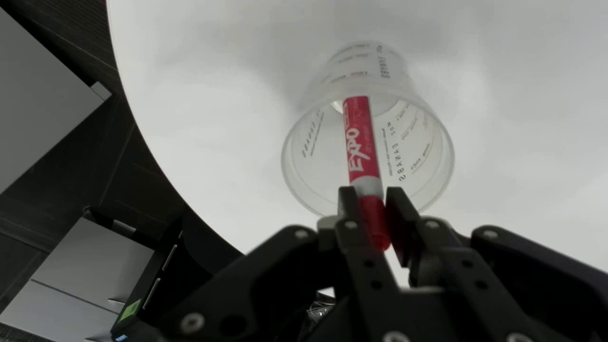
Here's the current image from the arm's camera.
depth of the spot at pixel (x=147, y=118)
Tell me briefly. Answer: The range from the camera to the spot at pixel (x=147, y=118) is 0.309 metres.
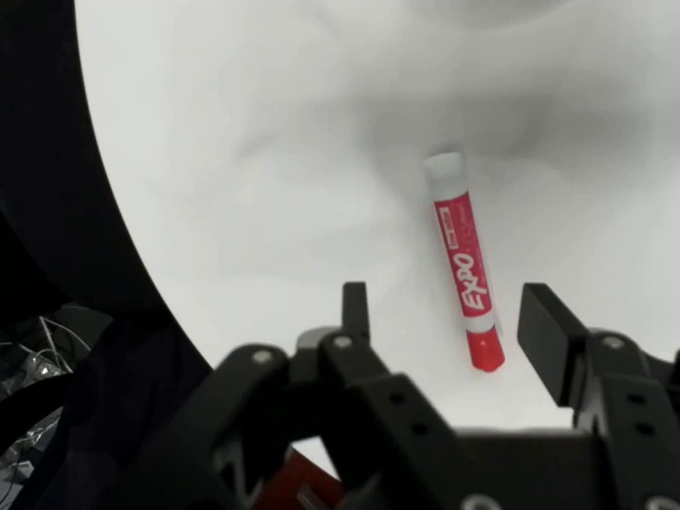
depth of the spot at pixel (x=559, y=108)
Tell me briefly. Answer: The range from the camera to the spot at pixel (x=559, y=108) is 0.251 metres.
